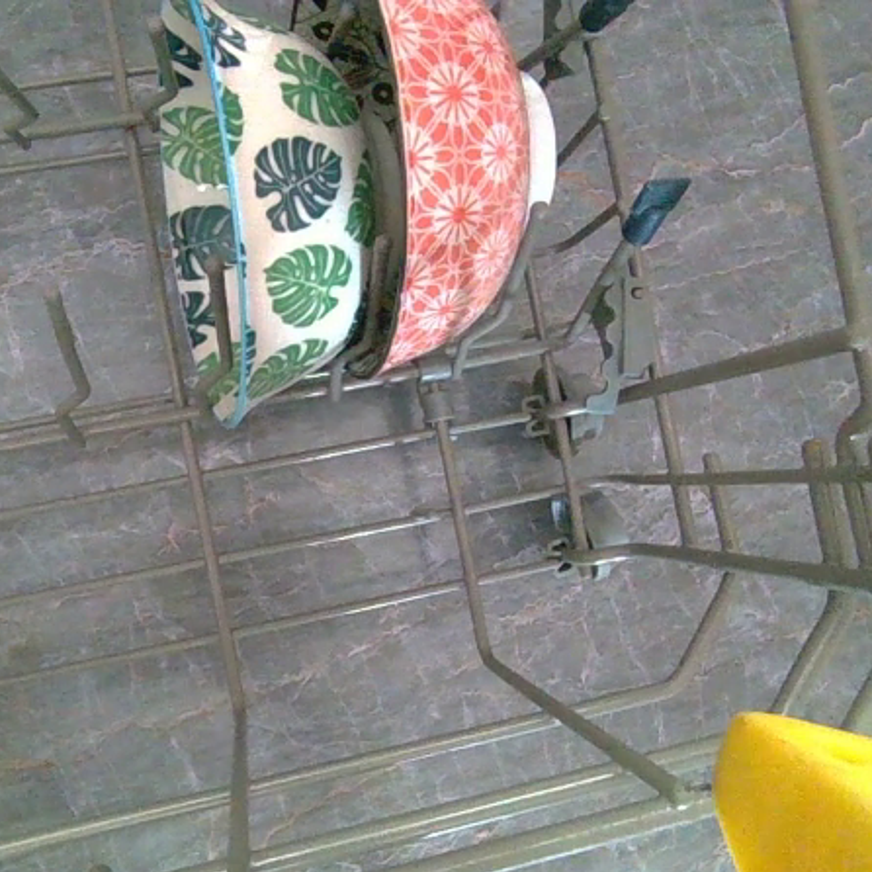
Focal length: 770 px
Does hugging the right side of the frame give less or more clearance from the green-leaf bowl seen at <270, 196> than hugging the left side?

More.

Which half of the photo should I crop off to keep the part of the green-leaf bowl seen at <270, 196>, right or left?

Right.

